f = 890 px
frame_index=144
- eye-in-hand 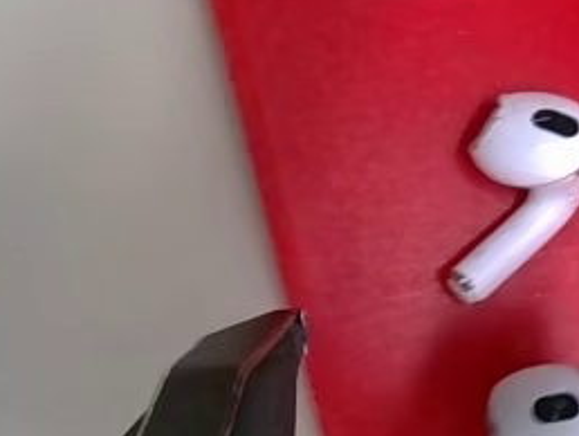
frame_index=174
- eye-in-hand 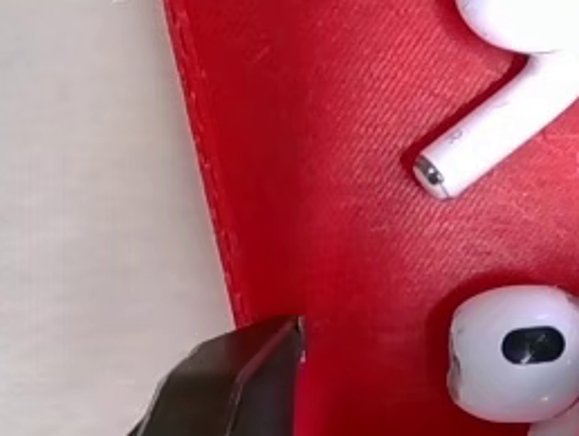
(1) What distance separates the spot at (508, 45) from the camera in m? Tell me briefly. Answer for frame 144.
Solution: Somewhere near 0.155 m.
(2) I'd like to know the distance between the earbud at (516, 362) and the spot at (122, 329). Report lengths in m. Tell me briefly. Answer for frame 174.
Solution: Best guess: 0.051 m.
